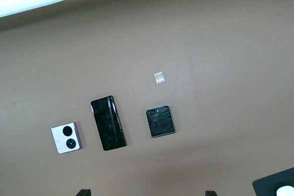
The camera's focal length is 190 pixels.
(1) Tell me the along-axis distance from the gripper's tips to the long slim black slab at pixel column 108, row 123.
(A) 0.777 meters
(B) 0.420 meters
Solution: B
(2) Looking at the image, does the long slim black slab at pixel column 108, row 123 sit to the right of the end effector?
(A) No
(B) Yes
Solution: A
